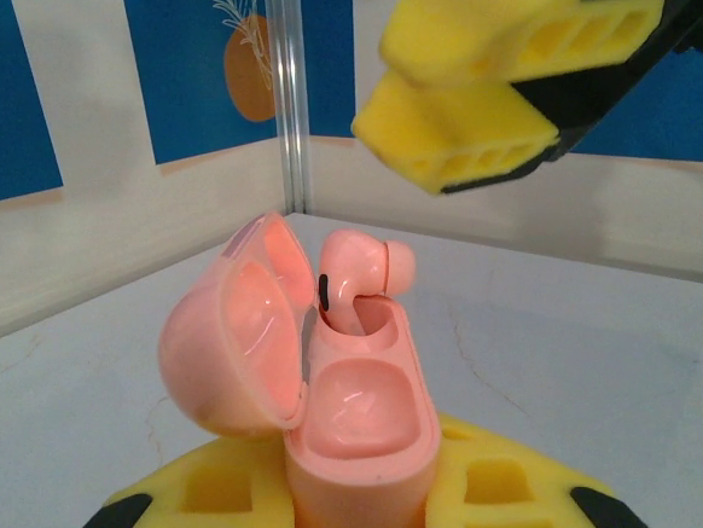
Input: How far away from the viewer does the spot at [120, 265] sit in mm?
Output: 615
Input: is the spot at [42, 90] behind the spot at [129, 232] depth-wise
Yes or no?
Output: no
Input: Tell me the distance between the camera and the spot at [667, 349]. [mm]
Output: 420
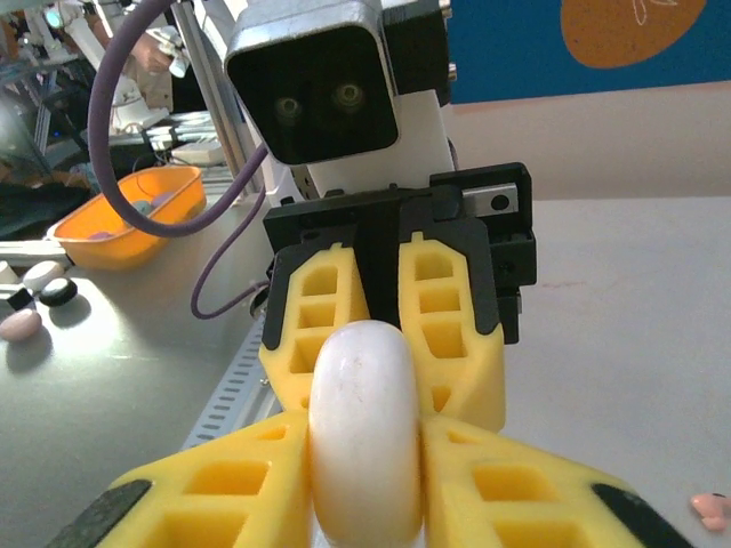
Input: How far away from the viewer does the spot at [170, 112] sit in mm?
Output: 1316
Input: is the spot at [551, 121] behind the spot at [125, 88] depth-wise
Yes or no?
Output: no
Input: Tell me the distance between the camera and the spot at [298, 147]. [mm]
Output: 135
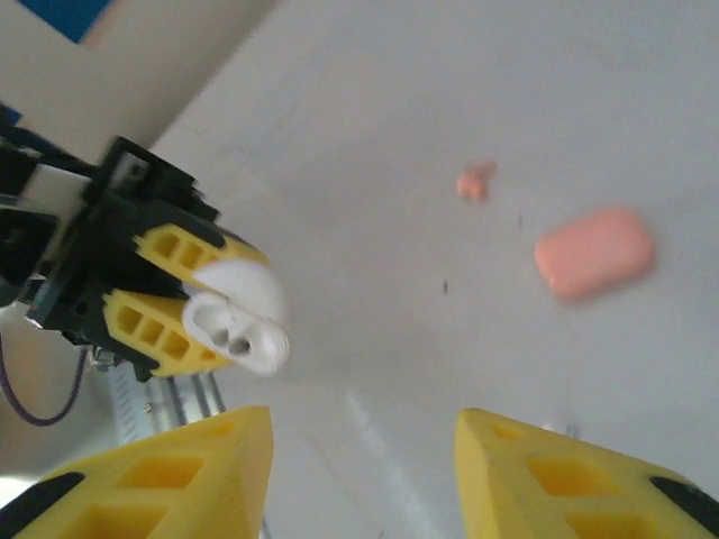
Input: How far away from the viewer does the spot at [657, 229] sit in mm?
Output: 257
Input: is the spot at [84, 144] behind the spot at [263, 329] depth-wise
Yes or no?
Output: yes
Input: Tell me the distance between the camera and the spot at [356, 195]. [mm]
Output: 392
